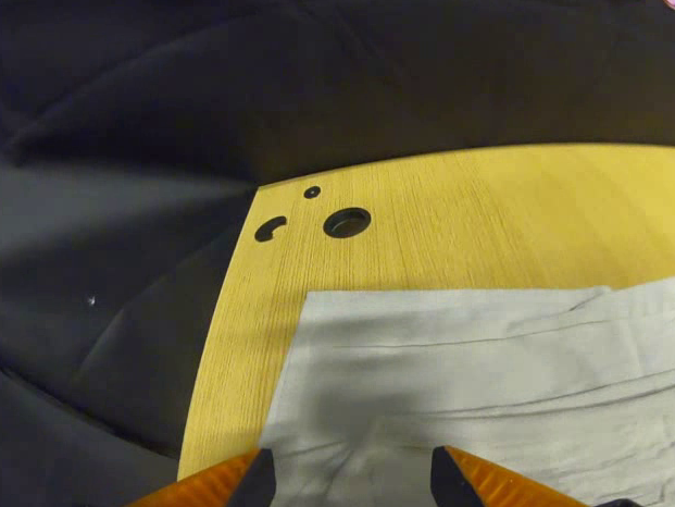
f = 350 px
Query: Let me know the depth of the surface at (x=260, y=317). Use centimetres.
Result: 32.0 cm
Query: In terms of distance to the camera, which is greater: the surface at (x=524, y=497) or the surface at (x=550, y=167)?
Result: the surface at (x=550, y=167)
Query: I'm checking: the surface at (x=387, y=81) further than 63 cm from the camera? Answer yes or no.
Result: no
Query: Please tell me the depth of the surface at (x=454, y=387) as seen from the camera. Use centimetres.
Result: 21.5 cm
Query: Depth estimate for the surface at (x=228, y=332), please. Use centimetres.
Result: 31.3 cm
Query: From where this photo was taken, how far away is the surface at (x=90, y=417) (centimetres)?
Result: 39.8 cm
